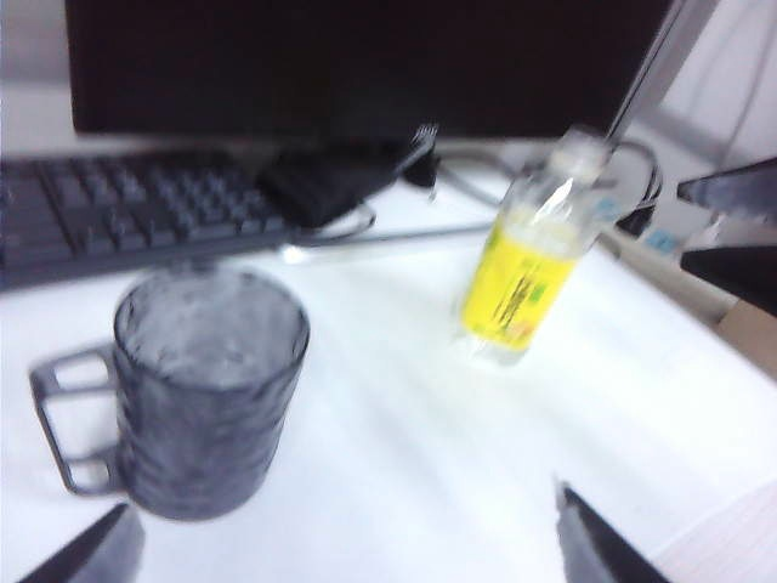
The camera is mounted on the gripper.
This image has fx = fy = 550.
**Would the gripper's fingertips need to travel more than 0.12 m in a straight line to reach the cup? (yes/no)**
yes

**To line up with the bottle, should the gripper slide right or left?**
right

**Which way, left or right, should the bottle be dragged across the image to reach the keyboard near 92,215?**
left

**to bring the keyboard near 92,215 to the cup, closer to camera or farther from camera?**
closer

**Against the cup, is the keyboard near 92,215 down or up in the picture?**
up

